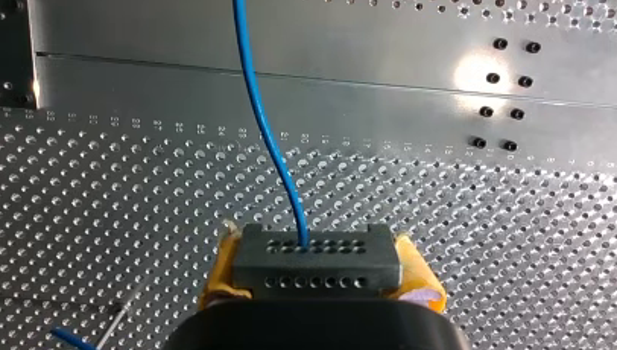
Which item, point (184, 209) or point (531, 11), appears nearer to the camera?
point (531, 11)

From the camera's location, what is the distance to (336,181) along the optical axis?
17.79 inches

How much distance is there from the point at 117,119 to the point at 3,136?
0.364 ft

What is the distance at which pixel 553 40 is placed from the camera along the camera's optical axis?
0.42 m

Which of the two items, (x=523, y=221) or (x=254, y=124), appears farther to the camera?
(x=523, y=221)

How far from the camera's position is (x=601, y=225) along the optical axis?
1.532 ft

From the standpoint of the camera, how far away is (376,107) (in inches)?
16.99

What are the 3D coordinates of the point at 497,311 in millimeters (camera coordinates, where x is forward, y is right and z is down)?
(495, 206, 148)

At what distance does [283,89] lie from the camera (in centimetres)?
42.6

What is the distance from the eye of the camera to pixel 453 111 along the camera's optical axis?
433 mm

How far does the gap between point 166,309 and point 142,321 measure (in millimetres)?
31

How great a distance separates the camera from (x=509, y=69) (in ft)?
1.39

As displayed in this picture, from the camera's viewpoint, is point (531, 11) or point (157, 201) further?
point (157, 201)

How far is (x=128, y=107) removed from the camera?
431 mm

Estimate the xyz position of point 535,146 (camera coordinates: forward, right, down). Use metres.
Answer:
(0.443, 0.219, -0.027)

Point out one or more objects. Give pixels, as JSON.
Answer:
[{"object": "connector", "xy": [316, 251]}]

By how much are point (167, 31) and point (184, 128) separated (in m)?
0.09

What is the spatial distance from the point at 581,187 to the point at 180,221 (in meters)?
0.40
